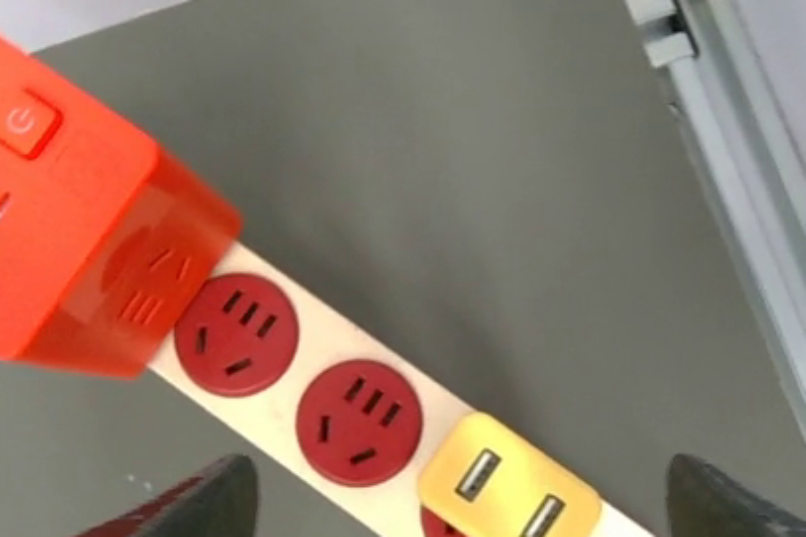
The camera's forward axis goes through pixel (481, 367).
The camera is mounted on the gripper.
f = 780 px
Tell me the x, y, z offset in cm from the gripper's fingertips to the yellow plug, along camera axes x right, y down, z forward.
(0.7, 0.8, 3.3)
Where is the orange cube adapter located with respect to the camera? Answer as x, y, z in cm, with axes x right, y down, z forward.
(-10.0, -3.5, 16.3)
